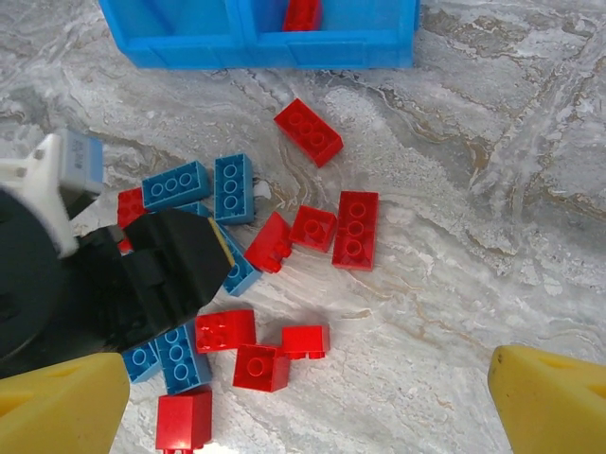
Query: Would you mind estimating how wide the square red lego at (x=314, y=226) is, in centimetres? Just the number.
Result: 3.5
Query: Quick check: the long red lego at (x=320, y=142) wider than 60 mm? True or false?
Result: False.
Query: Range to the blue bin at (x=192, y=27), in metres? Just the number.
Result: 0.444
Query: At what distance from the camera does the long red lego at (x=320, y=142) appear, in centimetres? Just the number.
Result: 34.4
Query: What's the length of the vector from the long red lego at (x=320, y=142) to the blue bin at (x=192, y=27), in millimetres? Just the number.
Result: 243
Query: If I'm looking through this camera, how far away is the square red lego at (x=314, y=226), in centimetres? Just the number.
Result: 31.7
